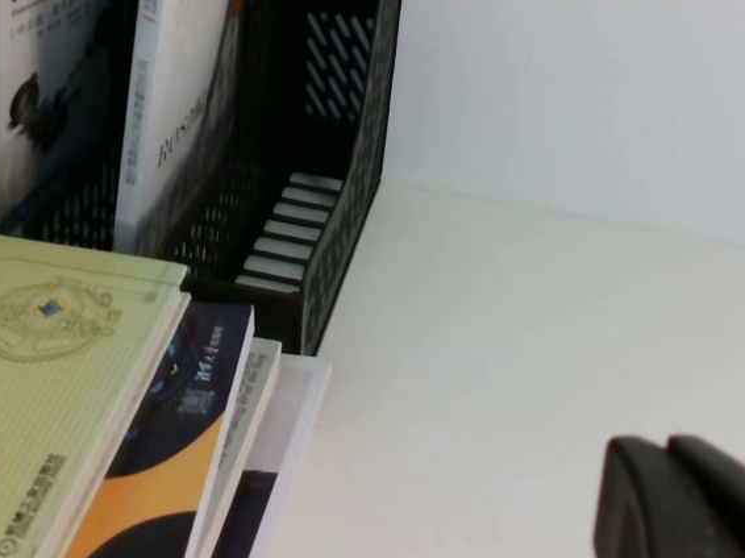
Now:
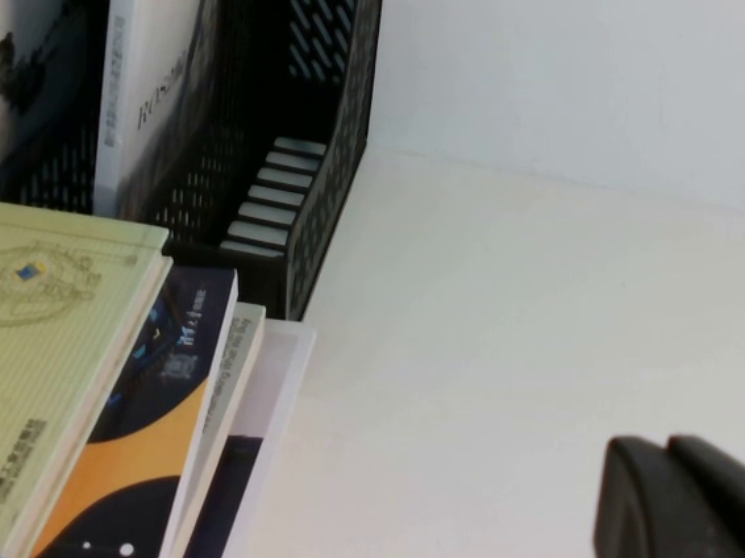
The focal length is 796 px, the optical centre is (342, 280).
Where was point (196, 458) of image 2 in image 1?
[212, 493]
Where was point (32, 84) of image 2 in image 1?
[55, 123]
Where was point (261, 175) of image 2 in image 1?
[277, 210]
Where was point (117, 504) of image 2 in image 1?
[134, 540]
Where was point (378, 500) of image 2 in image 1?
[392, 537]
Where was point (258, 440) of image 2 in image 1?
[273, 475]
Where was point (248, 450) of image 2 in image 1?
[263, 485]
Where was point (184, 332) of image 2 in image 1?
[202, 367]
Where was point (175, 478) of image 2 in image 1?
[191, 513]
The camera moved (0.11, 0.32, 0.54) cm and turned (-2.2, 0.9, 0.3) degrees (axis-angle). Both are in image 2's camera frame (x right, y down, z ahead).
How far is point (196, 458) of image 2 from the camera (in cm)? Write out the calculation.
Same point in image 1: (212, 493)
Lens distortion: small
Without the rotation = (212, 493) rotated by (2.2, -0.9, -0.3) degrees = (201, 462)
Parallax in x = 201 - 196 = 5 px, too small to triangulate
Estimated depth ≈ 34.6 cm
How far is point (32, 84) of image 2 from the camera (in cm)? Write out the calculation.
Same point in image 1: (55, 123)
Lens distortion: small
Without the rotation = (55, 123) rotated by (2.2, -0.9, -0.3) degrees = (37, 92)
Parallax in y = 92 - 84 = 8 px, too small to triangulate
Estimated depth ≈ 50.6 cm
